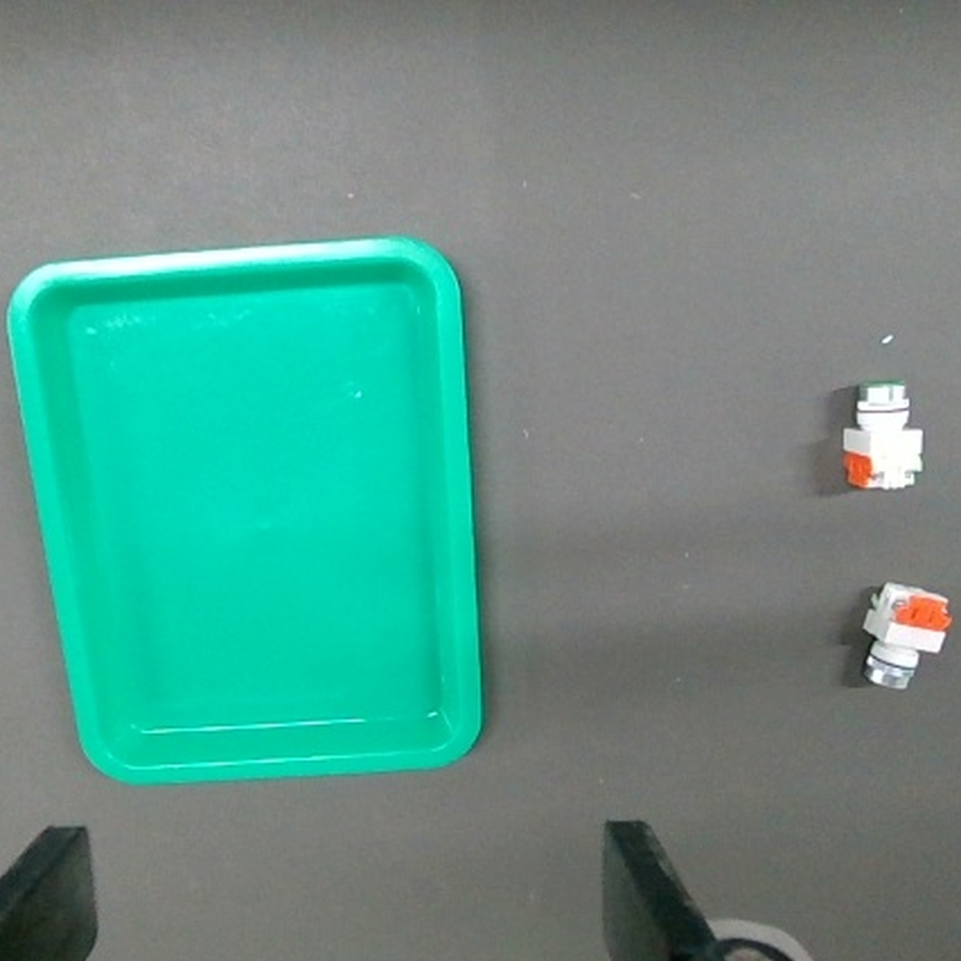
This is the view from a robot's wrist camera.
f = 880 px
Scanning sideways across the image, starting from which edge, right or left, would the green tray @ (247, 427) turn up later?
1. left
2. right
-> 2.
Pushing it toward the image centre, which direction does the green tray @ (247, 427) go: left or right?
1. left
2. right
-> 2.
